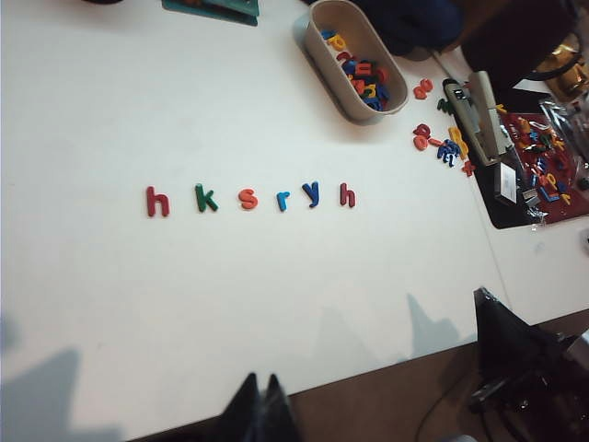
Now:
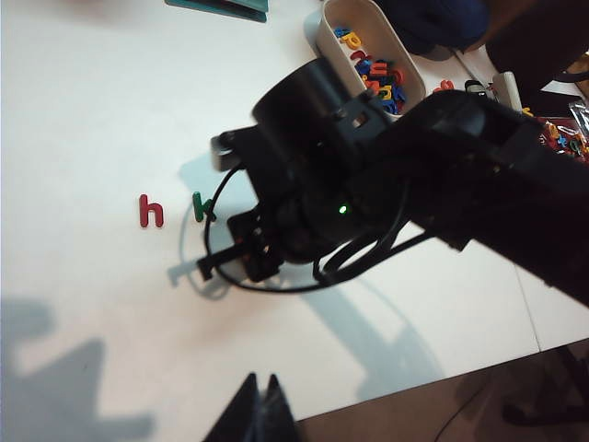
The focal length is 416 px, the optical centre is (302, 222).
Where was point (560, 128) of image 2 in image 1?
[531, 123]
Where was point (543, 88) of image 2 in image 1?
[515, 86]
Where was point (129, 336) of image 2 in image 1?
[142, 317]
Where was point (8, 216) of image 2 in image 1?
[26, 208]
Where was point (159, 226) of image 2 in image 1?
[166, 215]
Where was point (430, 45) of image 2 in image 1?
[409, 46]
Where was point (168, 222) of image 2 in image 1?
[174, 212]
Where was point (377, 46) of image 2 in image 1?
[361, 47]
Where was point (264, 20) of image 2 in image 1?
[255, 24]
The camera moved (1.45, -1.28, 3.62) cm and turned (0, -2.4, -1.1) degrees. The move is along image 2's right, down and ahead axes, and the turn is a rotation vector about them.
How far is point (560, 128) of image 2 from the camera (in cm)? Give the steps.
In image 1: (531, 123)
Lens distortion: small
Corrected for the turn = (531, 123) rotated by (0, 2.4, 1.1) degrees = (556, 125)
Parallax in x = 556 − 560 = -4 px, too small to triangulate
Estimated depth ≈ 78.2 cm
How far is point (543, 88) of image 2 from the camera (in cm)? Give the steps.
In image 1: (515, 86)
Lens distortion: small
Corrected for the turn = (515, 86) rotated by (0, 2.4, 1.1) degrees = (540, 87)
Parallax in x = 540 − 543 = -3 px, too small to triangulate
Estimated depth ≈ 81.6 cm
